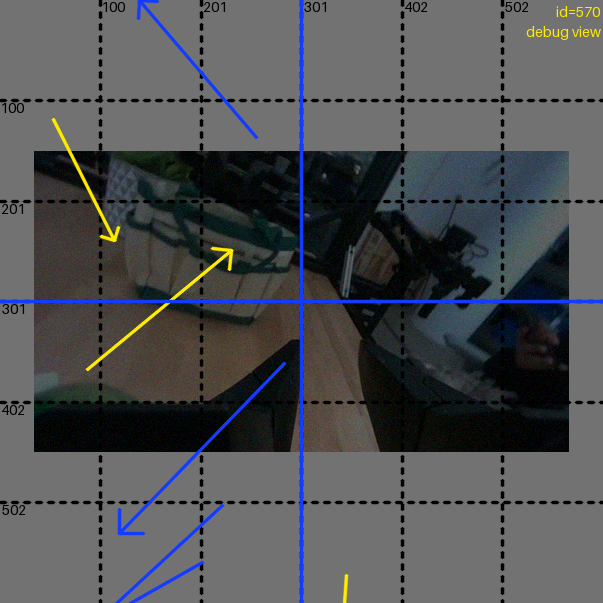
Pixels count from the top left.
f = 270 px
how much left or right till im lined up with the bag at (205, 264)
Maybe 0.132 m left.

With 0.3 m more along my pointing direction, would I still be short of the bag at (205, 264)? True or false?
False.

